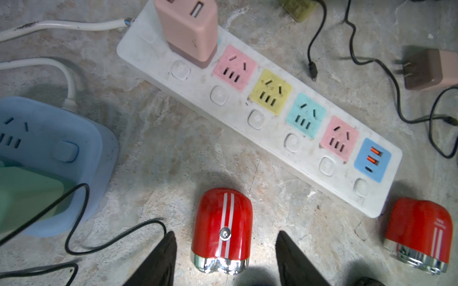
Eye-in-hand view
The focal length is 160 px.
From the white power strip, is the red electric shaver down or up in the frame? down
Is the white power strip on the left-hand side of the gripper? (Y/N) N
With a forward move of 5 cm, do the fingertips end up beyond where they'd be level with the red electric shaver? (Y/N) Y
